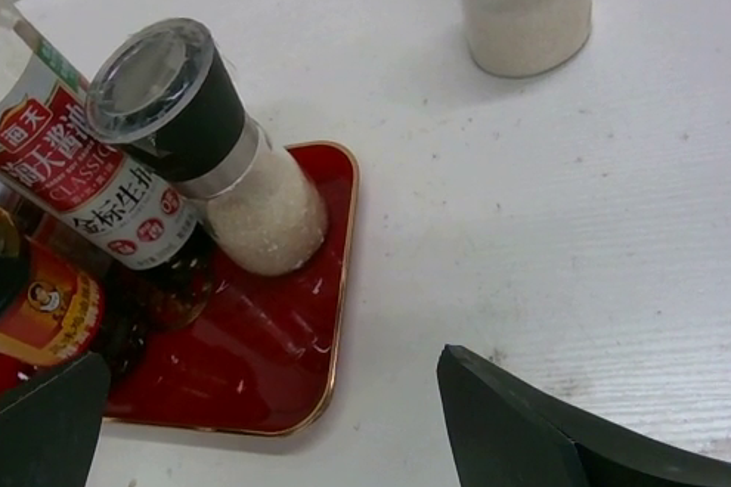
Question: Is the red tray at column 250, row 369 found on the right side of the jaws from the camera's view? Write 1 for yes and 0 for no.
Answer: 0

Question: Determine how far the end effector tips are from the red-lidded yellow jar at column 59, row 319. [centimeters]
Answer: 17.5 centimeters

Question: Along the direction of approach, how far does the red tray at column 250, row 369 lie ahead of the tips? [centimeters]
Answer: 8.5 centimeters

